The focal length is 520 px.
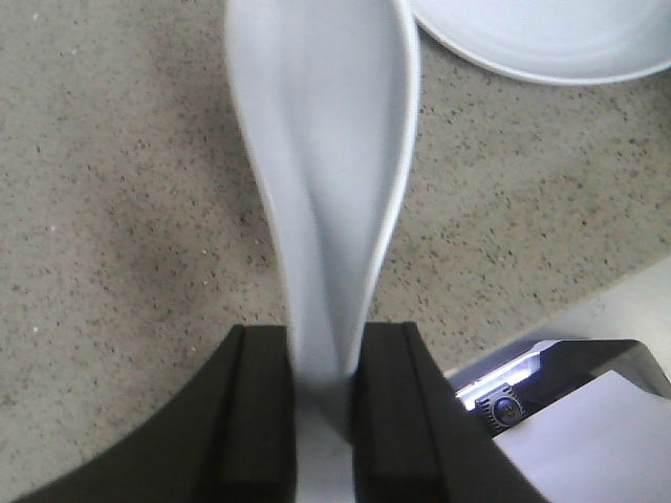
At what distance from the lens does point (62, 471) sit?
0.287 m

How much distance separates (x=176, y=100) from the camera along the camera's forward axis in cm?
33.1

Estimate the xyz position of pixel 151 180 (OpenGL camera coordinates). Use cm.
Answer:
(-10.5, 3.0, -32.0)

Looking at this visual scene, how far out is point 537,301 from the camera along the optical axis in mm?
290

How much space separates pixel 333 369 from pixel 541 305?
0.727ft

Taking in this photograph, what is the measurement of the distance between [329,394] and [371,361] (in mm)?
12

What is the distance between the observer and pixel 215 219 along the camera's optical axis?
0.312 metres

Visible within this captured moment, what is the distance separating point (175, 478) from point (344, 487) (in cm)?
5.7

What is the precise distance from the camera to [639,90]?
31.2 cm

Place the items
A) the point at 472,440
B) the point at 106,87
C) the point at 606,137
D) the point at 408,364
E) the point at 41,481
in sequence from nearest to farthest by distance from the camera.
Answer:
the point at 472,440 → the point at 408,364 → the point at 41,481 → the point at 606,137 → the point at 106,87

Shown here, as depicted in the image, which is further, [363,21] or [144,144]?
[144,144]

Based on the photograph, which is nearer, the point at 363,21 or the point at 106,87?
the point at 363,21

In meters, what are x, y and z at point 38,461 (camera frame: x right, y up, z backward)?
(-0.157, -0.128, -0.289)

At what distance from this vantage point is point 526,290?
0.291 metres

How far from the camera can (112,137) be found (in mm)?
327

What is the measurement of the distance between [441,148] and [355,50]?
0.223m

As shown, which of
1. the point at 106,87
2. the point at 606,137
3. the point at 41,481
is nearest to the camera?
the point at 41,481

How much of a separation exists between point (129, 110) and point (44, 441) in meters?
0.201

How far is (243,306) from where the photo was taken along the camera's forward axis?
0.984 feet

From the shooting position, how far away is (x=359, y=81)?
0.101m

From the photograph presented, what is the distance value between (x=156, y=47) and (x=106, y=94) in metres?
0.045

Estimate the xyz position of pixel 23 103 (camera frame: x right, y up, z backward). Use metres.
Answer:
(-0.192, 0.081, -0.336)

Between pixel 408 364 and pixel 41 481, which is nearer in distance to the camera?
pixel 408 364
